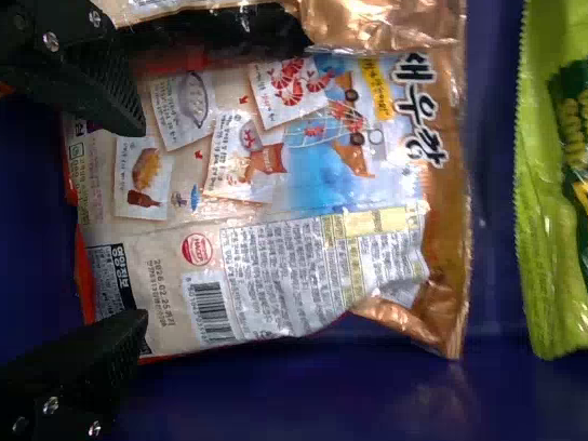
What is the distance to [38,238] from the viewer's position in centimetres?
22.9

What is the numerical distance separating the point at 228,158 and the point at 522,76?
5.28 inches

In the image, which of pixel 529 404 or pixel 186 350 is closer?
pixel 529 404

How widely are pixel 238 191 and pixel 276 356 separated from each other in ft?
0.295

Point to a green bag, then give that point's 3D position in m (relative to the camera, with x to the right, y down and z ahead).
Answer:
[583,181], at (0.114, -0.016, 0.163)

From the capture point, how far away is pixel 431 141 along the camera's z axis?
182mm

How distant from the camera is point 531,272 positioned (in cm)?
19.0

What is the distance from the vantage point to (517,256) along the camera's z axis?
21.3 cm

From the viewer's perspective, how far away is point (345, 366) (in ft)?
0.660

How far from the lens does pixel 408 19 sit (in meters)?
0.162

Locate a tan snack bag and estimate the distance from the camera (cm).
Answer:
[280, 191], 18.6 cm

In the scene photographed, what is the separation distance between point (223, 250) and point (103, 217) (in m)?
0.068

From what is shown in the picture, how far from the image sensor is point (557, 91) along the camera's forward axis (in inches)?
6.68

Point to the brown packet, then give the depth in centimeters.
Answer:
(388, 24), 16.2 centimeters

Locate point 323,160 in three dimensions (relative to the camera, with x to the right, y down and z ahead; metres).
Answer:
(0.013, -0.026, 0.183)

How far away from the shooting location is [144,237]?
0.204 metres

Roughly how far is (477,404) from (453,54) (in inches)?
5.77

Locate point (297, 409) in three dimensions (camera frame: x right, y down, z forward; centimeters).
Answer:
(0.2, 7.4, 16.6)
